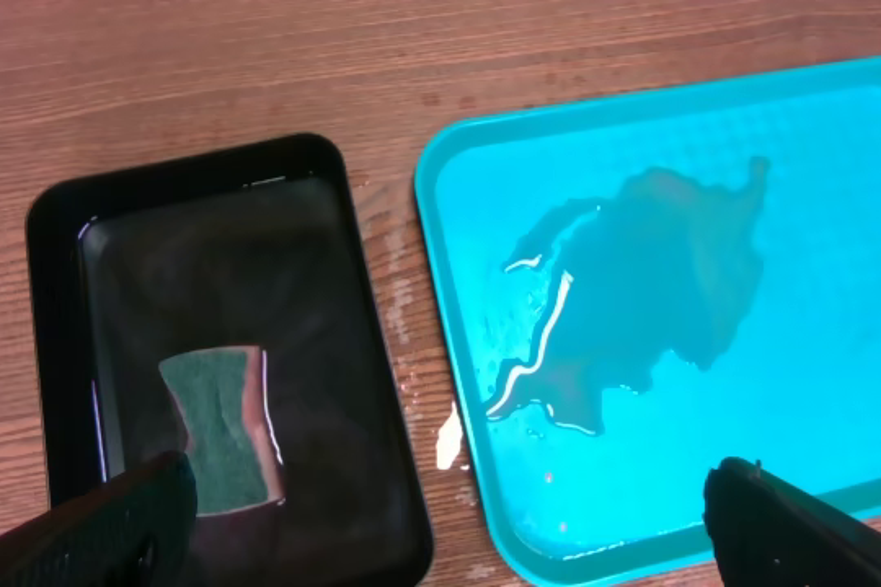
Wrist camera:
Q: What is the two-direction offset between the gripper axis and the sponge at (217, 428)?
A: 5.1 in left and 4.9 in down
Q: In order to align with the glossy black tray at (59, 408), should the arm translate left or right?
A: left
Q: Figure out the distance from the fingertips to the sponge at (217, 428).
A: 9.5 in
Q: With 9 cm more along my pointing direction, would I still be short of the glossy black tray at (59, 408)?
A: yep
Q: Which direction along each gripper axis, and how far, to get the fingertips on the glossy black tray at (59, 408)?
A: 8.6 in left, 4.4 in down and 6.4 in forward
